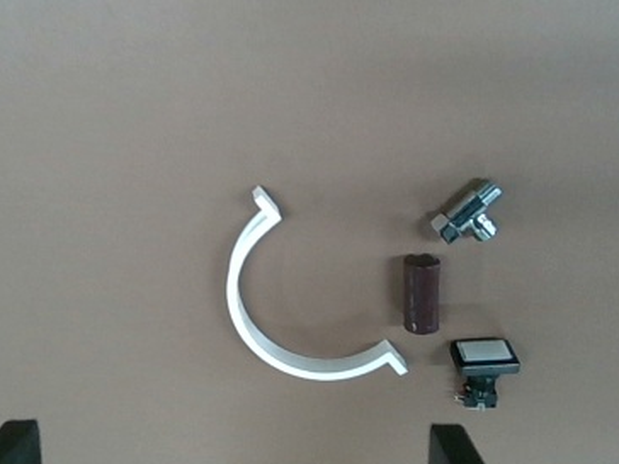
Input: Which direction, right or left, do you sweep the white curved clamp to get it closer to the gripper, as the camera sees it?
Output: left
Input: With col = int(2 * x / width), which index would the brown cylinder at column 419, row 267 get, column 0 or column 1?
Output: column 1
